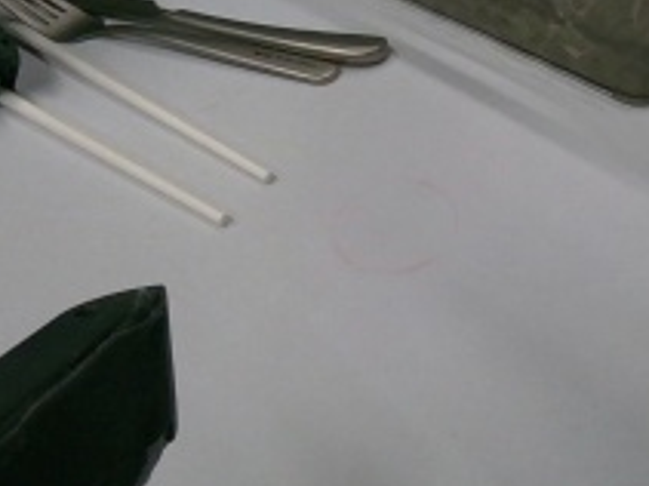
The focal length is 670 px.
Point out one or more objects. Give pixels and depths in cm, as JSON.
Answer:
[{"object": "faint red circle", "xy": [395, 223], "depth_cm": 20.6}, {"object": "held chopstick", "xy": [109, 158], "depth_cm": 26.1}]

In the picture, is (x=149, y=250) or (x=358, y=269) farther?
(x=149, y=250)

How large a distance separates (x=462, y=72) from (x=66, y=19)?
0.195 meters

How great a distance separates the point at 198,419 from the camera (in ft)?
0.581

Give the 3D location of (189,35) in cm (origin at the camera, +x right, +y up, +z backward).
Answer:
(-5.7, 9.0, -30.4)

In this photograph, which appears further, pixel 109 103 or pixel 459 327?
pixel 109 103

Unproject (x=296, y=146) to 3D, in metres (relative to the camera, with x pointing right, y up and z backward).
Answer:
(-0.009, 0.034, -0.242)

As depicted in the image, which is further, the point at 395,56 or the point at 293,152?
the point at 395,56

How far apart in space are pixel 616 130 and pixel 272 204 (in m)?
0.116

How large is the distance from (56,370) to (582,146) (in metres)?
0.183

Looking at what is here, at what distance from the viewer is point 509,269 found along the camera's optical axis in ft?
0.601

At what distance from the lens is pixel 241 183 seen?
0.776 feet

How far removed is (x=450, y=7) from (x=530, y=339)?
0.159 meters

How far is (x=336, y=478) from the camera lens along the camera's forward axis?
0.156 meters

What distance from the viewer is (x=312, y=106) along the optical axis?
0.840 feet

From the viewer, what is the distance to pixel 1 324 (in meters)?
0.218

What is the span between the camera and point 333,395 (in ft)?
0.562

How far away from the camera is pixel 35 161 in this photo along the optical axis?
27.3cm
